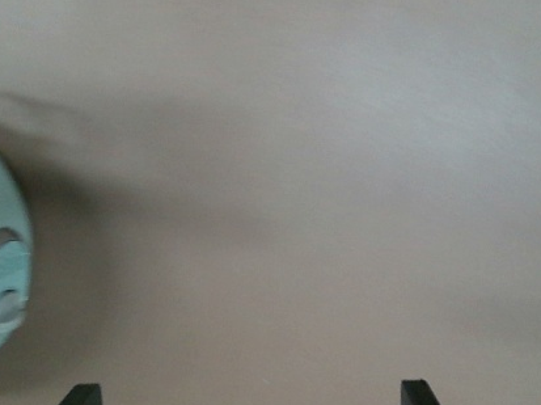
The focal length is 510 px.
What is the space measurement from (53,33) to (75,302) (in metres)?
0.240

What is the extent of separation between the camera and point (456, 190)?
46.0cm

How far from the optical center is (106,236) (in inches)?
18.38

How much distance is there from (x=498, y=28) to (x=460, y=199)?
6.06 inches

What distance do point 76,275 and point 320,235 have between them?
0.750 feet

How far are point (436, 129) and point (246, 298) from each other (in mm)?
233

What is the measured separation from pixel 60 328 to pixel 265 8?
347 mm

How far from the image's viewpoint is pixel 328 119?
1.466 feet

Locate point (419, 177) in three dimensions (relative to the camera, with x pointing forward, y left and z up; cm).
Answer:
(45.8, -13.6, 2.3)

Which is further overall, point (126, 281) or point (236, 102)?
point (126, 281)

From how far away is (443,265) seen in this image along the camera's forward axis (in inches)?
18.69

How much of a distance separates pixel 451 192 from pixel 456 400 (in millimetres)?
215

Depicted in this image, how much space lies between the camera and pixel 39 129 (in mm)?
447

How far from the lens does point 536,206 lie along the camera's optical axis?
0.464 metres

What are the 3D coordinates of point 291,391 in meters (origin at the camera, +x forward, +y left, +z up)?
(0.499, -0.021, -0.187)

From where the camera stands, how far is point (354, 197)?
1.512 feet

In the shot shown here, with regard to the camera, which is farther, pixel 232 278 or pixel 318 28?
pixel 232 278

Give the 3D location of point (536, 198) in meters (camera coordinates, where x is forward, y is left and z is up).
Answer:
(0.462, -0.248, 0.004)

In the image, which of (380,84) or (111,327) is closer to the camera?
(380,84)

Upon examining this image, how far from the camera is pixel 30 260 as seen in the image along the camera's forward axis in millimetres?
471

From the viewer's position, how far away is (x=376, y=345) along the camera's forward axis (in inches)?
19.31
